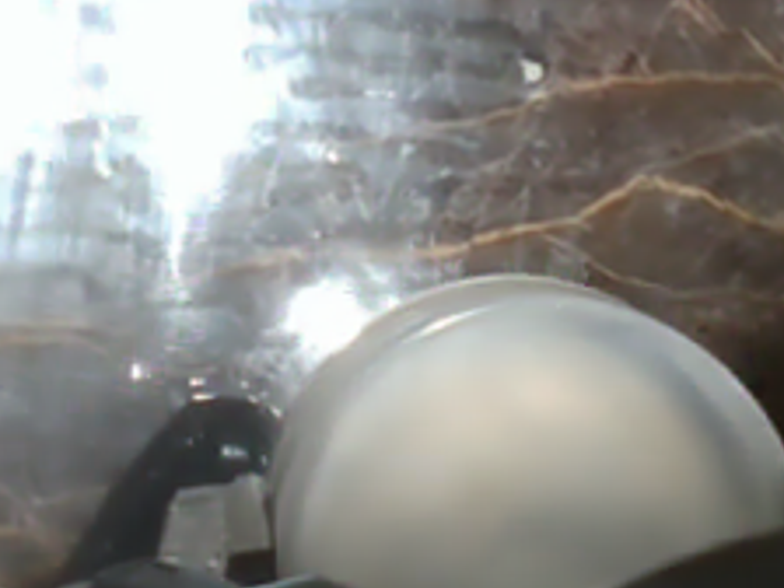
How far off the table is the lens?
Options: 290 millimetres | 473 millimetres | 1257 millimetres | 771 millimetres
290 millimetres

